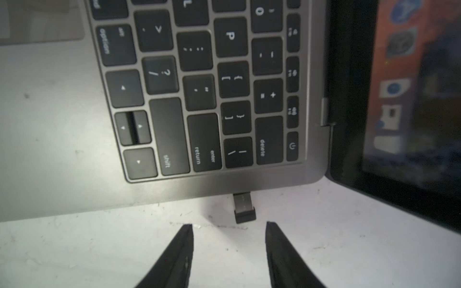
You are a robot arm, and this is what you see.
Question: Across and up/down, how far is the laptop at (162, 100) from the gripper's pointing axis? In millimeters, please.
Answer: Left by 36 mm; up by 67 mm.

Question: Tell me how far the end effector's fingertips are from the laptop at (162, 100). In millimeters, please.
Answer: 80 mm.

